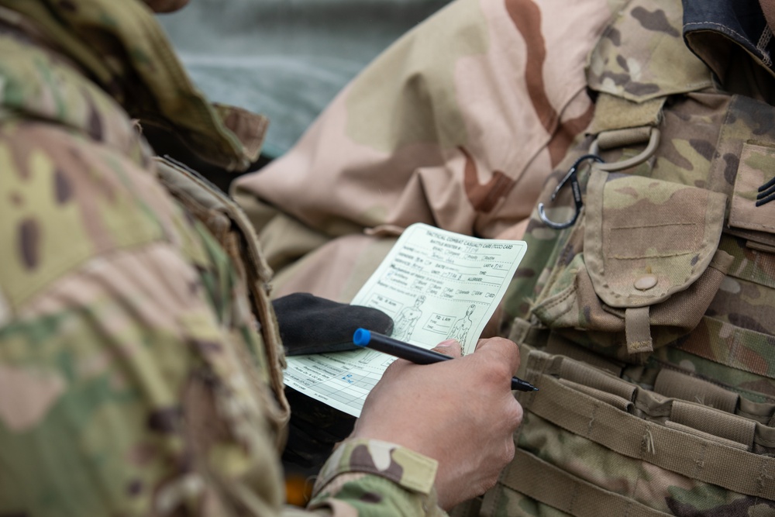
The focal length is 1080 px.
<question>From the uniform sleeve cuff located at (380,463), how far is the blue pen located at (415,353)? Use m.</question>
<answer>Approximately 0.111 metres.</answer>
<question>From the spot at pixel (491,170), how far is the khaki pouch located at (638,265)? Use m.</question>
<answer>Approximately 0.237 metres.</answer>
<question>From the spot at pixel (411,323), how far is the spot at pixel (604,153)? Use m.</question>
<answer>Approximately 0.275 metres.</answer>
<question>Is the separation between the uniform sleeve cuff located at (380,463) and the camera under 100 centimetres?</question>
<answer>Yes</answer>
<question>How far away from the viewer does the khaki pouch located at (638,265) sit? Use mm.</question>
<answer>It's about 968 millimetres away.</answer>
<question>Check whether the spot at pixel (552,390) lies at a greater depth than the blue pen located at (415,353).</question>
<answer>Yes</answer>
